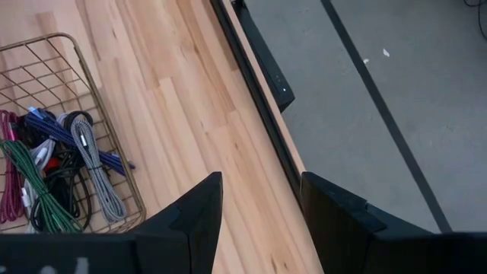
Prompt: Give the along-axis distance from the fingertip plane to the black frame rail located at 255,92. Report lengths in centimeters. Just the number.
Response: 38.5

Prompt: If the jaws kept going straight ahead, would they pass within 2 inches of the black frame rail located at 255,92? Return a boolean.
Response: true

